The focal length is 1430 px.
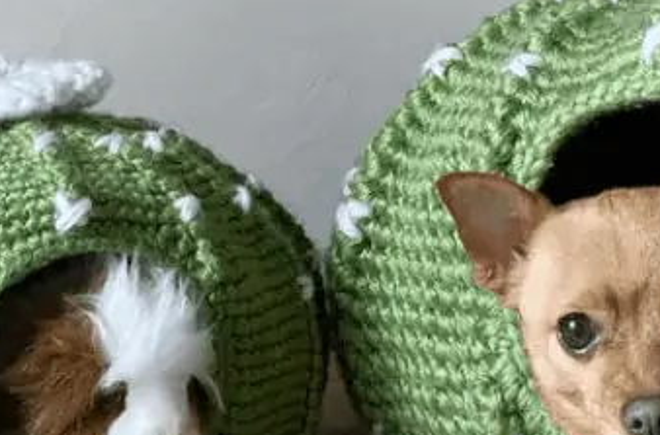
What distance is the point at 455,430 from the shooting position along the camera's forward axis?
2.69 ft

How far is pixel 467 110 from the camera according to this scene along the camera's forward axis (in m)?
0.82

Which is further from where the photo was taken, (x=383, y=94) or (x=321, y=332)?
(x=383, y=94)

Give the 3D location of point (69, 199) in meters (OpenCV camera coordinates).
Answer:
(-0.14, -0.01, 0.79)

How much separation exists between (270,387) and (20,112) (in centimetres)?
22

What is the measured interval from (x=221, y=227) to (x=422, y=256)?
12 cm

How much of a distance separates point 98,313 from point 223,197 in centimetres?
12

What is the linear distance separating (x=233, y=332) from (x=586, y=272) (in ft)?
0.75

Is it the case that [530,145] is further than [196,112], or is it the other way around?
[196,112]

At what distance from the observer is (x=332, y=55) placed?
1.19m

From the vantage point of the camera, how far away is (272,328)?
857 mm

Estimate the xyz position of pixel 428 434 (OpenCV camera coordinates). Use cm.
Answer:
(6, 13, 85)

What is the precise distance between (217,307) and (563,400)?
211mm

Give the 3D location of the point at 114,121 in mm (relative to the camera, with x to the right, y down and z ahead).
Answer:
(-135, -60, 908)

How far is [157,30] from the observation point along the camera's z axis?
1202 millimetres

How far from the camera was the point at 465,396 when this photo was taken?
2.62ft

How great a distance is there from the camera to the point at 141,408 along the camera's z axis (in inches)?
30.5

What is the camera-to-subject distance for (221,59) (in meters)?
1.20

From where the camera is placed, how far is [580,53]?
0.78 meters

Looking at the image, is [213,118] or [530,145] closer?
[530,145]

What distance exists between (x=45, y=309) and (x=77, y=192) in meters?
0.08
